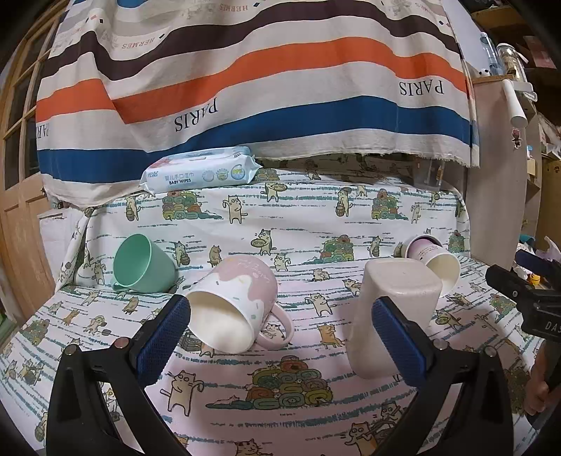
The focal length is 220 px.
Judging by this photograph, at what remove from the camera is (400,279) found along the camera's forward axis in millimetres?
149

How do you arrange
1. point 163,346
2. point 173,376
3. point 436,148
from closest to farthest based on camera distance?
point 163,346
point 173,376
point 436,148

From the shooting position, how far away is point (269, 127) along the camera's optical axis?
38.5 centimetres

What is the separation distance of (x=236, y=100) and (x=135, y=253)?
0.338 m

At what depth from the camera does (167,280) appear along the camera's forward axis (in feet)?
1.050

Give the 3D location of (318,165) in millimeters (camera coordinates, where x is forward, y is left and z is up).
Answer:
(513, -97, 172)

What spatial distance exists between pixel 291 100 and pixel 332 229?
0.857ft

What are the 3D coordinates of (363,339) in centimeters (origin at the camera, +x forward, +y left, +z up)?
(16.0, -7.3, -9.0)

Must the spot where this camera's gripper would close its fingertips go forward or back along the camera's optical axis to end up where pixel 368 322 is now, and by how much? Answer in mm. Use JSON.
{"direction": "forward", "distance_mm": 24}

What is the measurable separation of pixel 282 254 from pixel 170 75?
16.53 inches

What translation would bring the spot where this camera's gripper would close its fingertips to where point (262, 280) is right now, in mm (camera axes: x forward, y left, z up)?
(91, 18, -13)

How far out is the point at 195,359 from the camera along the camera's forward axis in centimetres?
18.6

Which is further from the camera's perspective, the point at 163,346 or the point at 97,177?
the point at 97,177

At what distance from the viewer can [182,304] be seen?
9.5cm

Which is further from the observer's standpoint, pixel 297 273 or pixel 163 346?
pixel 297 273

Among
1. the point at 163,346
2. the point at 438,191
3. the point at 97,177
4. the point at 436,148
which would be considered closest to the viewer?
the point at 163,346

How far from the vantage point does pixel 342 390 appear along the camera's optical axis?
0.495 ft

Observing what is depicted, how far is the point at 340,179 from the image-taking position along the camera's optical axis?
0.450 metres

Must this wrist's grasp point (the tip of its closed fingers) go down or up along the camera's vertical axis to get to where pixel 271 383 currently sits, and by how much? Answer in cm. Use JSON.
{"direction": "down", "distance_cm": 10.2}

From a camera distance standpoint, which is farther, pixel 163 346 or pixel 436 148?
pixel 436 148

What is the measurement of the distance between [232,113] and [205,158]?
120 mm

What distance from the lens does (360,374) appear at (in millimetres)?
163

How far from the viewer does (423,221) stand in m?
0.431

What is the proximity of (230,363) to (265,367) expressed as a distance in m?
0.035

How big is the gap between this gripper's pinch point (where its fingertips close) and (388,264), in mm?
107

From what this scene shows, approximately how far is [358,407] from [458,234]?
1.855 ft

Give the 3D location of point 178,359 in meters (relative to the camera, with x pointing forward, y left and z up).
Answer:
(0.181, 0.106, -0.131)
